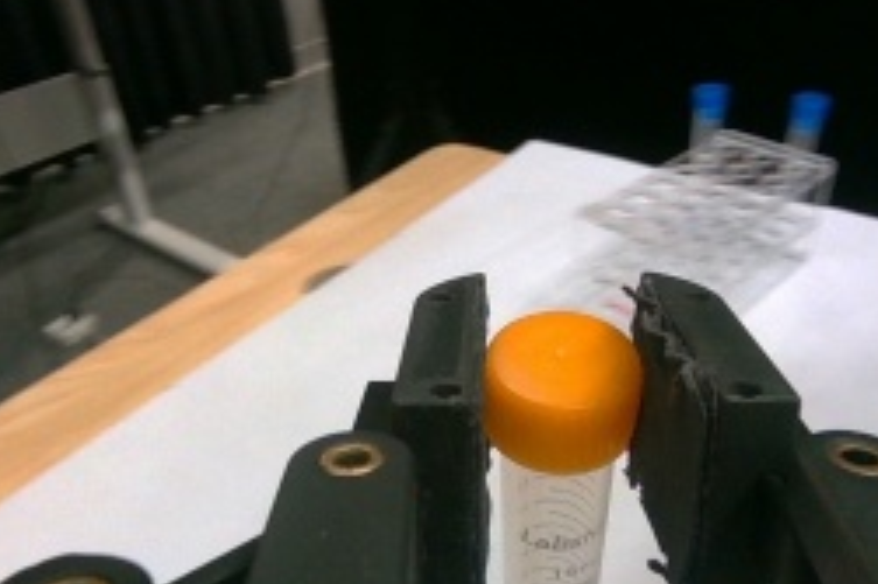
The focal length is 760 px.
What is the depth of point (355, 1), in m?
1.428
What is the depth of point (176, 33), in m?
2.240
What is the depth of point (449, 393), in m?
0.077
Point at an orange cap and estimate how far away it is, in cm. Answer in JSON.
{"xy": [564, 389], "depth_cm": 8.8}
